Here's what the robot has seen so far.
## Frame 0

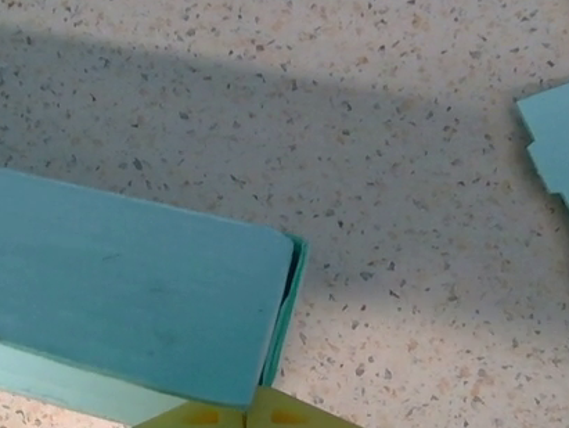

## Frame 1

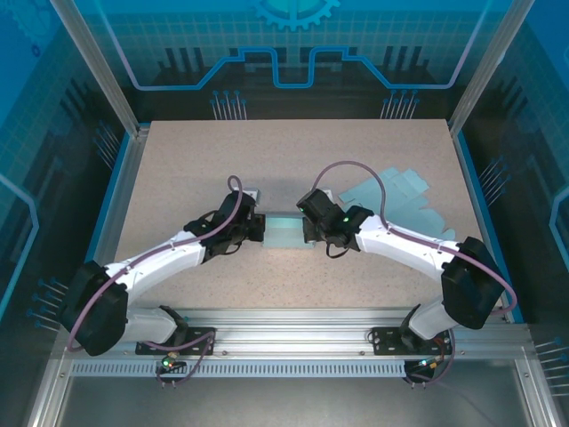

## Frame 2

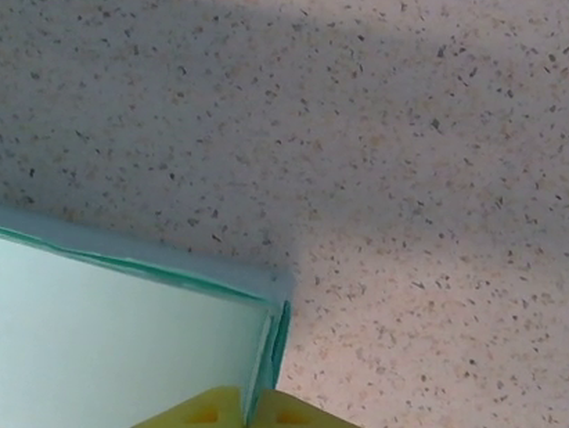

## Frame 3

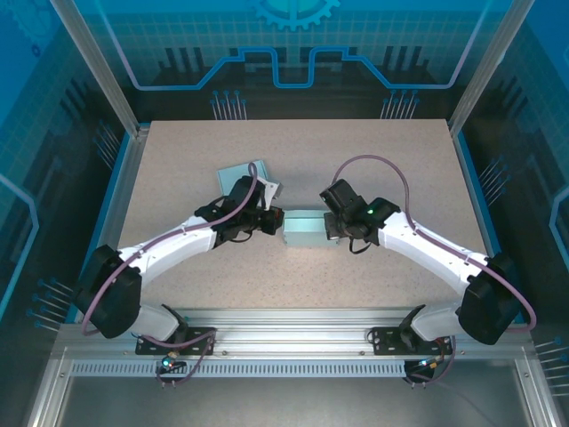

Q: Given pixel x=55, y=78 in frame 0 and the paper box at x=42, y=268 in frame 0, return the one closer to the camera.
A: The paper box at x=42, y=268 in frame 0.
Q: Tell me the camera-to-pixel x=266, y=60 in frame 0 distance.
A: Approximately 21.6 centimetres.
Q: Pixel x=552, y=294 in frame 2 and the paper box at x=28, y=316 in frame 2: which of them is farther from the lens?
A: Pixel x=552, y=294 in frame 2.
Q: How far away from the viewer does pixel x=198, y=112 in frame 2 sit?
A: Approximately 22.9 centimetres.
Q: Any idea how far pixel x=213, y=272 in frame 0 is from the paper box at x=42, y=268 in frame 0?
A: Approximately 3.0 centimetres.
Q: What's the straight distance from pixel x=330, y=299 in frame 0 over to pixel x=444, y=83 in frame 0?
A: Approximately 9.4 centimetres.
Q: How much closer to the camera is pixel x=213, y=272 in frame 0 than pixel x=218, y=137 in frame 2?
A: 13.5 centimetres.
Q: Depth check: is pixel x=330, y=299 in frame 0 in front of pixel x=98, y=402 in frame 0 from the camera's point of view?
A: No.
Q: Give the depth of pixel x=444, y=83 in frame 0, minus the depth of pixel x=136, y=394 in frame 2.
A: 11.0 centimetres.
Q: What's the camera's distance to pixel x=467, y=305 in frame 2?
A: Approximately 23.0 centimetres.
